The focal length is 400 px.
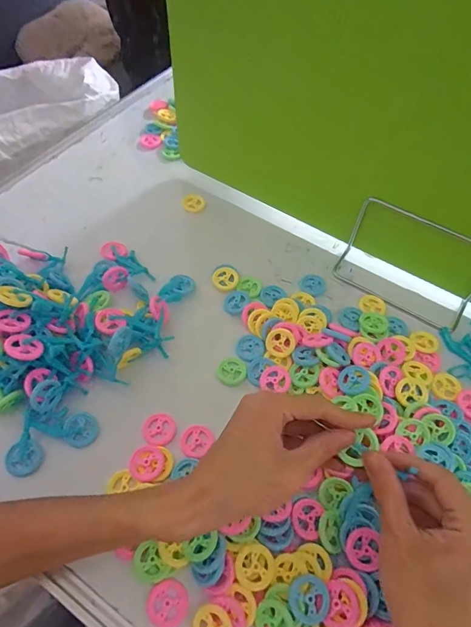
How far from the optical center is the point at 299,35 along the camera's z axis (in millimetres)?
534

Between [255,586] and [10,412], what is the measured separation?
0.858 ft

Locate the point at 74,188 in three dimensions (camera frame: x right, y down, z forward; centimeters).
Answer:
(-21.8, -16.9, 54.7)

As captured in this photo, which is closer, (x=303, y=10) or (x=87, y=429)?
(x=87, y=429)

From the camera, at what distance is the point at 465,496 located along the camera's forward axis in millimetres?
247

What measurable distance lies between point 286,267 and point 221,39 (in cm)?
28.5

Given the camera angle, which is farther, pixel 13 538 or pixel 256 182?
pixel 256 182

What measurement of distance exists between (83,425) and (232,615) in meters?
0.19

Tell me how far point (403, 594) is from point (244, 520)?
120mm

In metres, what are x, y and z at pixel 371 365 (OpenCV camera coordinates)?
(0.133, 0.051, 0.392)

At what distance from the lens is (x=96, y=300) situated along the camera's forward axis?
1.436 ft

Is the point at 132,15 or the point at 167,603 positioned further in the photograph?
the point at 132,15

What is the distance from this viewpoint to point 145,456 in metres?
0.35

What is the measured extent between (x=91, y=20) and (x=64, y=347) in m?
1.16

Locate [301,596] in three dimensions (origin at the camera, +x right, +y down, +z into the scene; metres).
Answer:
(0.048, 0.203, 0.288)

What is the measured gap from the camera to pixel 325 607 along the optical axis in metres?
0.29

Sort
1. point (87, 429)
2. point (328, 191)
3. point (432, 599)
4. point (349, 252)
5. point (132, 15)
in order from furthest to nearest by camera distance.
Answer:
point (132, 15) > point (328, 191) > point (349, 252) > point (87, 429) > point (432, 599)

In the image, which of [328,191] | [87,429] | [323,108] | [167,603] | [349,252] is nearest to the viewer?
[167,603]

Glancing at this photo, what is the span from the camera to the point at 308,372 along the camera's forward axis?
0.39 m

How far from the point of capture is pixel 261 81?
54.7cm

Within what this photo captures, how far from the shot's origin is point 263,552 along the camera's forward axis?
307 millimetres

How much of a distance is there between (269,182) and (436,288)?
304 millimetres

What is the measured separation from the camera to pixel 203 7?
445 mm
